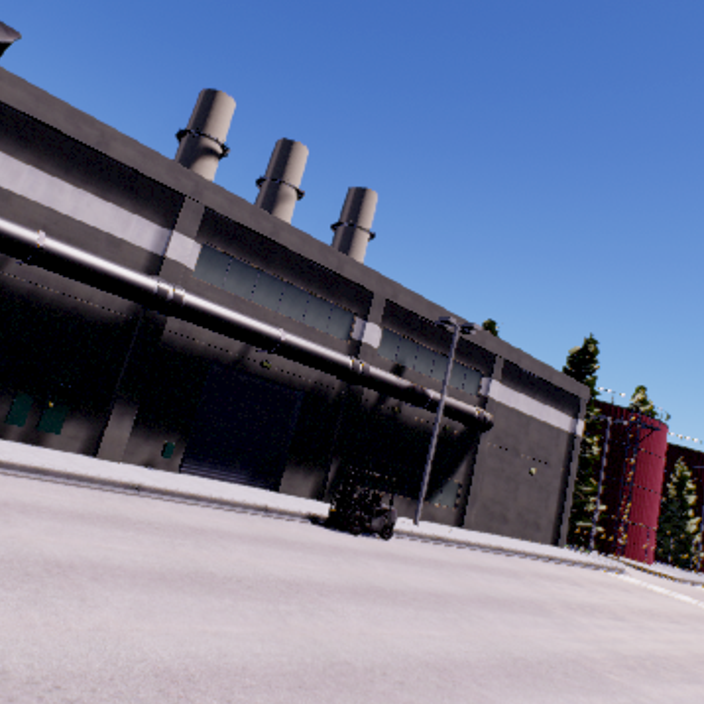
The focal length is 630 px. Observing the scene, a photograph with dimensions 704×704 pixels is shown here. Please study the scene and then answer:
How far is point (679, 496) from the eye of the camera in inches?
2723

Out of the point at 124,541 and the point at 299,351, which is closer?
the point at 124,541

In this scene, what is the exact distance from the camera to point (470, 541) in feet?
102

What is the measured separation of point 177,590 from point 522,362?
1275 inches

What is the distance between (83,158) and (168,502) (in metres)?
11.7

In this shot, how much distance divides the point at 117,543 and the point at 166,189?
46.8 feet

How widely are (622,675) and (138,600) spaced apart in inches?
408

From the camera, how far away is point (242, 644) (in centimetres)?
935

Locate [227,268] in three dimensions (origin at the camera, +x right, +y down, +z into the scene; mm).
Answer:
(-5125, -3506, 25034)

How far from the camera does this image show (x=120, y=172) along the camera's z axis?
21.3 metres

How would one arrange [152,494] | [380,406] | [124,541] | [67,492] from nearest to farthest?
[124,541]
[67,492]
[152,494]
[380,406]

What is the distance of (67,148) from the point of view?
20.0m

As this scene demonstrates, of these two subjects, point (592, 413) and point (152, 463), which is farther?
point (592, 413)

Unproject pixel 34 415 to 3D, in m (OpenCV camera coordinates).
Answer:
(-10.39, 1.98, 20.30)

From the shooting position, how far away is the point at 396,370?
32511 millimetres

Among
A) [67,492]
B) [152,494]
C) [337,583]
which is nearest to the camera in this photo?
[337,583]

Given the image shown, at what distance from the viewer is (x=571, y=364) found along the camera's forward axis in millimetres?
54598

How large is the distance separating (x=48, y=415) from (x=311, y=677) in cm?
1503

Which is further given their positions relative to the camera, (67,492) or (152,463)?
(152,463)

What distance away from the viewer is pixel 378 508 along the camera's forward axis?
24.5 meters

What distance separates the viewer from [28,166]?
1917cm

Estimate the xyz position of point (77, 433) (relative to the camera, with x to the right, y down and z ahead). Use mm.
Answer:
(-9382, 2652, 21374)

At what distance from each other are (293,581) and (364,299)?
1821 centimetres
